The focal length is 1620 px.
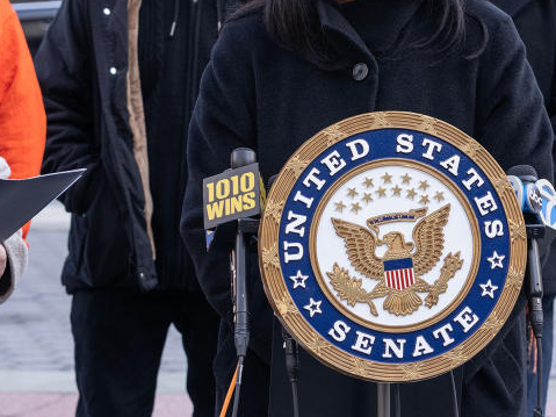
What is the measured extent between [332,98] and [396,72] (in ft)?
0.39

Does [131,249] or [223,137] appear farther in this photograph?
[131,249]

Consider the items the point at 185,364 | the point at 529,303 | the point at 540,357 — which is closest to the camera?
the point at 529,303

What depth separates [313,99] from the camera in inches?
111

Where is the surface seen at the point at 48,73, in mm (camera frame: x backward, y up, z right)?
(-4498, 376, -643)

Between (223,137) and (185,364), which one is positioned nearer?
(223,137)

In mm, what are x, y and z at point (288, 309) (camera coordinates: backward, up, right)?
(-2522, -157, 16)

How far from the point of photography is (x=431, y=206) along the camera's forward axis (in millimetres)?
2568

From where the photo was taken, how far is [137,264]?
423cm

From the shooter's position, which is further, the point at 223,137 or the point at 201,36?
the point at 201,36

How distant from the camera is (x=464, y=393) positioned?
2828 millimetres

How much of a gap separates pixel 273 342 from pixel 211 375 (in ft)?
5.55

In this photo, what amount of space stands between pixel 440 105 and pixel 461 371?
46cm

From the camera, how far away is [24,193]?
298 cm

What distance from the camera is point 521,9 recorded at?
3.80 meters

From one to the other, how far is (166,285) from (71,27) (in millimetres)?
768

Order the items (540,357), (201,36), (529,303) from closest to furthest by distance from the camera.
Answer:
(529,303), (540,357), (201,36)

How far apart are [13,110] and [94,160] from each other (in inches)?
19.0

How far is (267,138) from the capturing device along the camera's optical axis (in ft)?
9.27

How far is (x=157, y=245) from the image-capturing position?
14.2ft

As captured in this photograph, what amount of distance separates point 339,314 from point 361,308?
0.04 metres

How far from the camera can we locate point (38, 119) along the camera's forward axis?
159 inches

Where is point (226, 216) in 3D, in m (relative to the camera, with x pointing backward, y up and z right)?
(-2.54, -0.01, -0.08)
